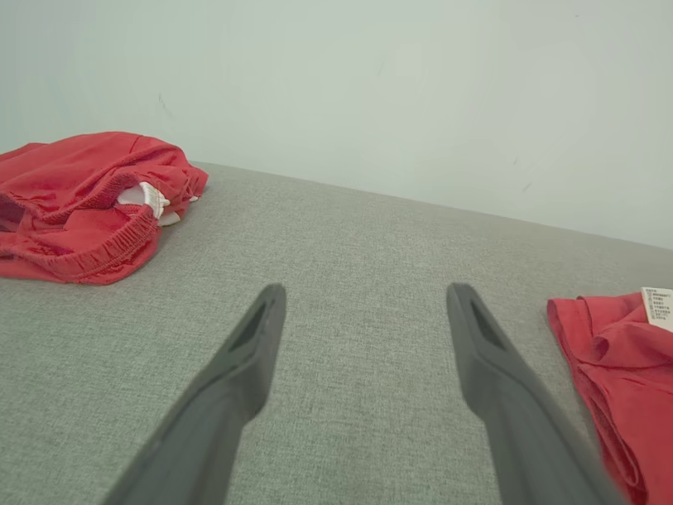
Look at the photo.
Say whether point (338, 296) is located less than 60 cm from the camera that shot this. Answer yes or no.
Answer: Yes.
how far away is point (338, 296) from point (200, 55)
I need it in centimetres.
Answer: Approximately 49.3 cm.
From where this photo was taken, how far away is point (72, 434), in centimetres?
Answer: Approximately 18.3 cm.
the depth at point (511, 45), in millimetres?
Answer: Approximately 548 mm.
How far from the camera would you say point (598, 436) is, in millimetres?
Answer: Approximately 197 mm.
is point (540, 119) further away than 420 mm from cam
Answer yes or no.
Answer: Yes.
